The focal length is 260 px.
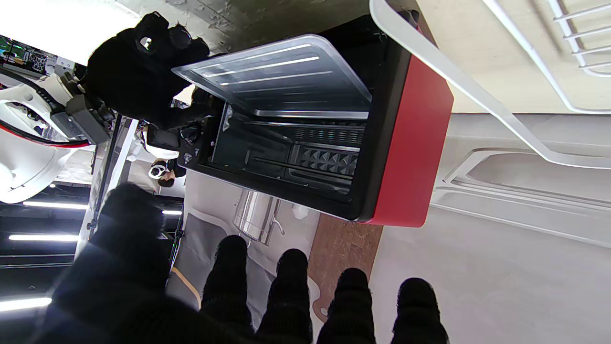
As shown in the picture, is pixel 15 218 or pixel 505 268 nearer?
pixel 505 268

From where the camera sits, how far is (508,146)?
1.253 ft

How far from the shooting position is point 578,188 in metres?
0.34

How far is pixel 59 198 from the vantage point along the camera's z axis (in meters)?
3.44

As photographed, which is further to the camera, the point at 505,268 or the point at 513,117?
the point at 505,268

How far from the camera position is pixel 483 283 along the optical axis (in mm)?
393

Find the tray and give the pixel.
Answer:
(282, 71)

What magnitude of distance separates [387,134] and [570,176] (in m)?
0.34

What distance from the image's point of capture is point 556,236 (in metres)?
0.35

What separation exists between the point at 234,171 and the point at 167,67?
0.15 m

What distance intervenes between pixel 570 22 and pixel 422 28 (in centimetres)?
10.4

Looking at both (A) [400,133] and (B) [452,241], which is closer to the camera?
(A) [400,133]

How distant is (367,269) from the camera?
1.659 ft

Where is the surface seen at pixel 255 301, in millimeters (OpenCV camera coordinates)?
(-105, 337, 710)

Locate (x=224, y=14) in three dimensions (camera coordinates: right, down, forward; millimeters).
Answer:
(-80, -190, 303)

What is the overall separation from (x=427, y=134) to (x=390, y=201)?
9.4cm

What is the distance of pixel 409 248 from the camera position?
0.47 meters

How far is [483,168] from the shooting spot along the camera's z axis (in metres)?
0.40
